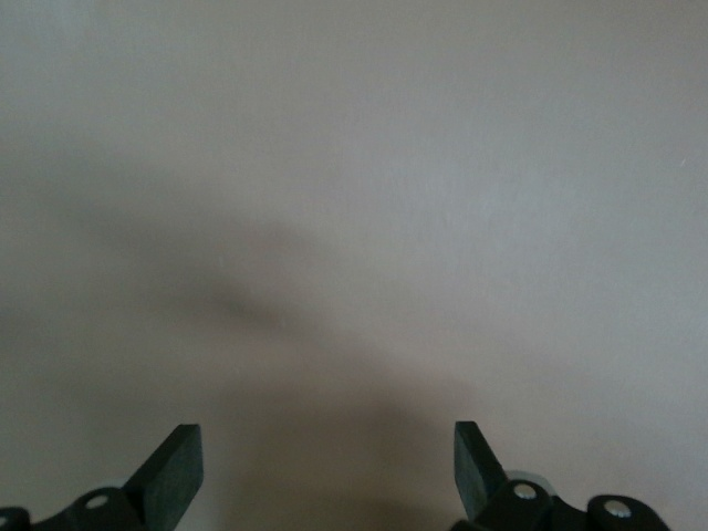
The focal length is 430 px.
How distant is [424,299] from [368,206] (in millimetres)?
84

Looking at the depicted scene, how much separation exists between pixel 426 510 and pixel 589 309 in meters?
0.219

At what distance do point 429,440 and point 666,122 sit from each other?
0.312 meters

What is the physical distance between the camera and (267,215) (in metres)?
0.313

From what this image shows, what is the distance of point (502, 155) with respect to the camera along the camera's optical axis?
32.0 centimetres

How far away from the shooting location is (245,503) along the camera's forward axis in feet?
1.155

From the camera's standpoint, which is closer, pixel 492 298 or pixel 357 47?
pixel 357 47

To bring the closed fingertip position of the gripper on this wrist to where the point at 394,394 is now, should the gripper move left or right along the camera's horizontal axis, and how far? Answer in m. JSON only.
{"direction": "right", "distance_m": 0.040}

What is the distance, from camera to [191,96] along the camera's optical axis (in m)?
0.294

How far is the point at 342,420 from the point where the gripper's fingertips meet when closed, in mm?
192

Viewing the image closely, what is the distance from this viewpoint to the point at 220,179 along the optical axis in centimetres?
30.5

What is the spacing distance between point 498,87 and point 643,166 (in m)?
0.132

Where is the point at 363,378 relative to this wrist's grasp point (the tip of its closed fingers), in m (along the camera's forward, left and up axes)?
(0.178, -0.015, -0.024)

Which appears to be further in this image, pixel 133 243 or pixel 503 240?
pixel 503 240

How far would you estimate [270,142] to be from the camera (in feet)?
0.997

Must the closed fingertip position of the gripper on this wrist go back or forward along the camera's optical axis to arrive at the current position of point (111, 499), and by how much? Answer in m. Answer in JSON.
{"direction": "back", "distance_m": 0.060}

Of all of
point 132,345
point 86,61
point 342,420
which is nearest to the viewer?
point 86,61

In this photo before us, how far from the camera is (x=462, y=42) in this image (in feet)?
0.993

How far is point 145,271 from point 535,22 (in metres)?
0.335

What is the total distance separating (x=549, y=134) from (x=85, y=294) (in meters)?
0.363

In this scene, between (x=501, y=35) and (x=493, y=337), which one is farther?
(x=493, y=337)

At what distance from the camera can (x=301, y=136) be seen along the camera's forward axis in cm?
30.5

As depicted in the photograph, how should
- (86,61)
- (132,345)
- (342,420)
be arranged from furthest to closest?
(342,420)
(132,345)
(86,61)

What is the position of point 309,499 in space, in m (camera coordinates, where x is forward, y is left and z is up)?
(0.356, 0.040, -0.192)

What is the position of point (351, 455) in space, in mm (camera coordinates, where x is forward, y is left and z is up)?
(353, 5, -153)

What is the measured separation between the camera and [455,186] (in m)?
0.321

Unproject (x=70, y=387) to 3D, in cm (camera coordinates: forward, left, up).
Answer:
(32.3, 21.8, -8.9)
